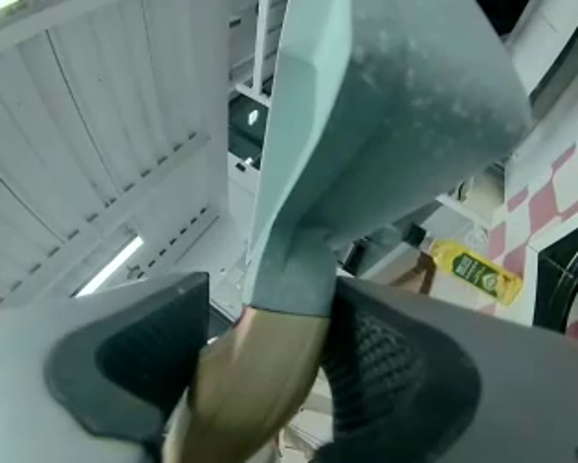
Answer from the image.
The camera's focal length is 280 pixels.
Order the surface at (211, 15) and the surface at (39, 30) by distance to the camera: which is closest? the surface at (39, 30)
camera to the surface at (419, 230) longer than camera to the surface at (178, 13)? no
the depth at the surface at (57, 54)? roughly 1.12 m
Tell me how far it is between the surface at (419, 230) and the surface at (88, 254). roughly 3.13 m
